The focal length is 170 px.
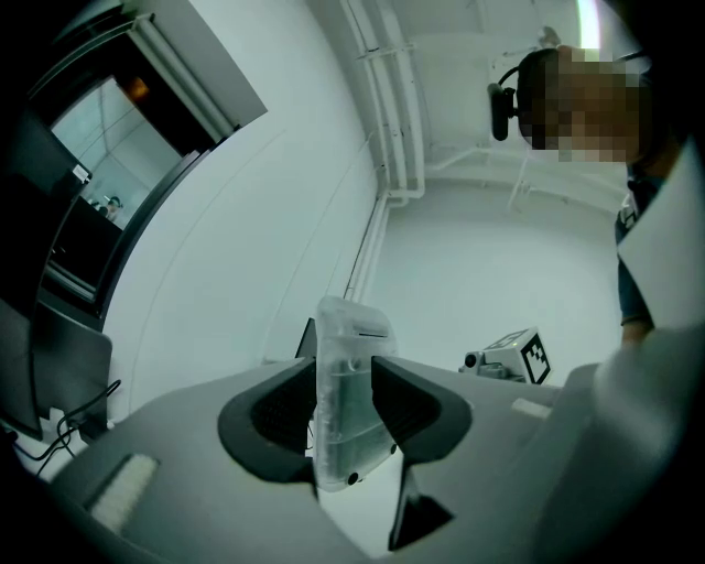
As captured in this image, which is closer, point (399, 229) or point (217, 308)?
point (217, 308)

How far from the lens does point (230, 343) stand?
465 millimetres

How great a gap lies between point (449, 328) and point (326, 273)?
1.074m

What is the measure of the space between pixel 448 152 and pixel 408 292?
1.902 metres

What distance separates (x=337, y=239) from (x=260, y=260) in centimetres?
57.3

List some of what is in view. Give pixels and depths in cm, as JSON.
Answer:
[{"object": "calculator", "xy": [350, 386], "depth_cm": 11.3}]

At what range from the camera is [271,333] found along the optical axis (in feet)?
2.069

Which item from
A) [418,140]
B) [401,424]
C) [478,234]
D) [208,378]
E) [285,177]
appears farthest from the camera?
[478,234]

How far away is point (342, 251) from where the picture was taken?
3.658ft

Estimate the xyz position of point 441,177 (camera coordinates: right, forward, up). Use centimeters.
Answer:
(120.8, 184.2, 136.0)

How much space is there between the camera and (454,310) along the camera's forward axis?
1258mm

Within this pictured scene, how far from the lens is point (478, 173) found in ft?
5.043

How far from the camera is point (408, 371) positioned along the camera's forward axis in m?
0.084

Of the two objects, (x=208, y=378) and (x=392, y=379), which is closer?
(x=392, y=379)

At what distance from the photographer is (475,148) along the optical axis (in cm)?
134.8

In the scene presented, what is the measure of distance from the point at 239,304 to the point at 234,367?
0.750 ft

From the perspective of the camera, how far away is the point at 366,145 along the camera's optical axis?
1.231 meters

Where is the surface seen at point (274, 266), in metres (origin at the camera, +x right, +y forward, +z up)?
(-0.296, 0.617, 0.055)
